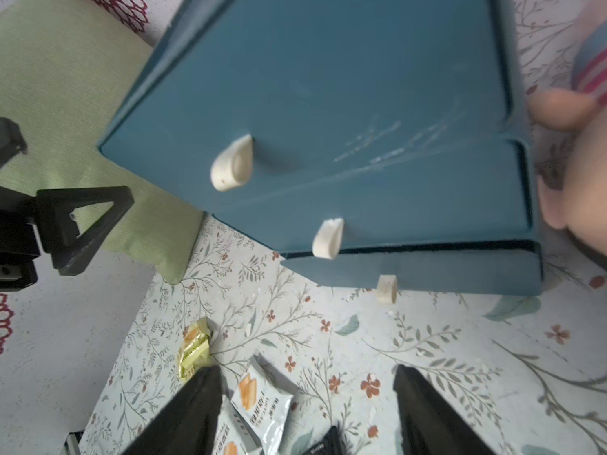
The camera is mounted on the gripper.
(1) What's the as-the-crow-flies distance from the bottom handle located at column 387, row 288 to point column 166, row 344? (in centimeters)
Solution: That's roughly 42.6 cm.
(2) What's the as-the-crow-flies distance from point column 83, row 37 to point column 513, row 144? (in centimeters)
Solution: That's roughly 64.1 cm.
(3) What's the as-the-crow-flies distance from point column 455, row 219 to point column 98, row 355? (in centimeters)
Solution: That's roughly 77.4 cm.
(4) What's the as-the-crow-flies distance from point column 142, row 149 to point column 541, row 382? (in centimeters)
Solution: That's roughly 26.4 cm.
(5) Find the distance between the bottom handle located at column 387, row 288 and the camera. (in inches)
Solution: 8.2 in.
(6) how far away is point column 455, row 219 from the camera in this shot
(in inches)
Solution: Looks like 5.3 in.
